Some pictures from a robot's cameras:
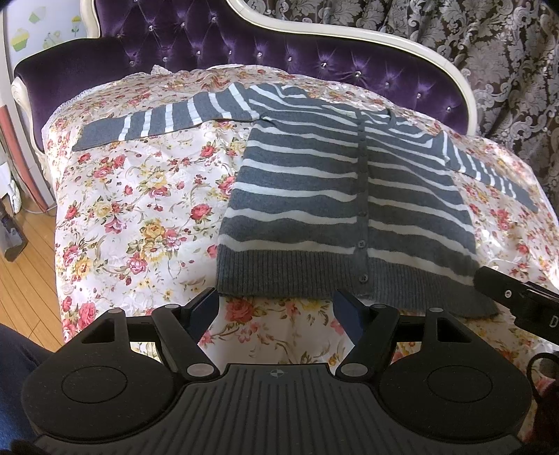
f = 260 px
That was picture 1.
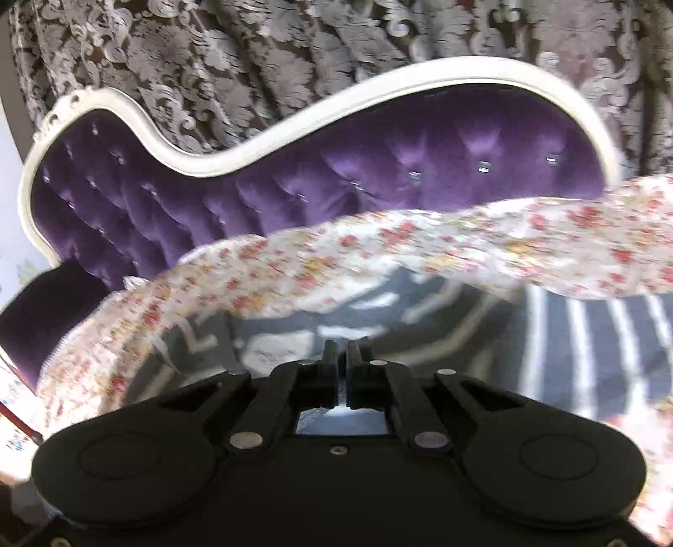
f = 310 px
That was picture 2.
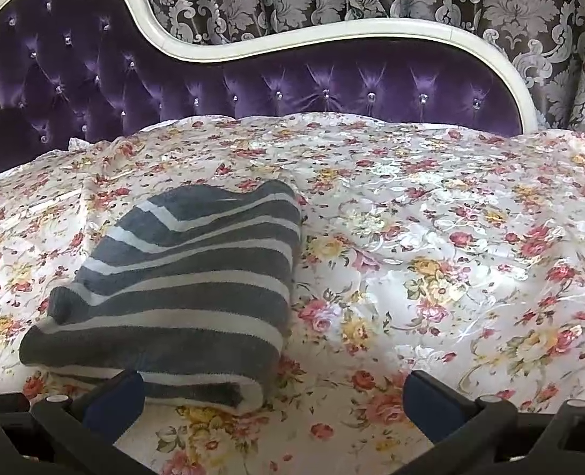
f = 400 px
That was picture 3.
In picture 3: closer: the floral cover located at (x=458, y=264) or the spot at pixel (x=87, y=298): spot at pixel (x=87, y=298)
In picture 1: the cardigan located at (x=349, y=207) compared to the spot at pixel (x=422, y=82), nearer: cardigan located at (x=349, y=207)
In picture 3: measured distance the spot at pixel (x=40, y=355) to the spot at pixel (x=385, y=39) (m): 0.710
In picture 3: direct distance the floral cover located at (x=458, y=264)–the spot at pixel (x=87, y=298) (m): 0.287
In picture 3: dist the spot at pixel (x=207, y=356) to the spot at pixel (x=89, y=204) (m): 0.335
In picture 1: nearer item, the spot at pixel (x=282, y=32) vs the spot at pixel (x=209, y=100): spot at pixel (x=209, y=100)
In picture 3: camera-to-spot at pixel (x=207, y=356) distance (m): 0.199
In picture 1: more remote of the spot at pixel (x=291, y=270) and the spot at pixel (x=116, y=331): spot at pixel (x=291, y=270)
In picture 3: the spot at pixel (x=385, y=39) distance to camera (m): 0.660
